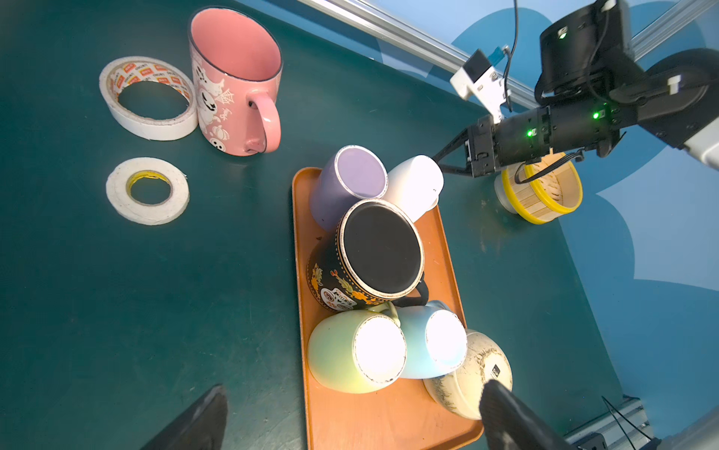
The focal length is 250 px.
**Report the depth value at the surface at [500, 435]. (Unit: mm)**
81 mm

**Report the depth value at the surface at [63, 126]. (Unit: mm)**
265 mm

**Report the depth value at the surface at [191, 350]. (Unit: mm)**
254 mm

**Report the depth value at the surface at [262, 49]. (Unit: mm)**
284 mm

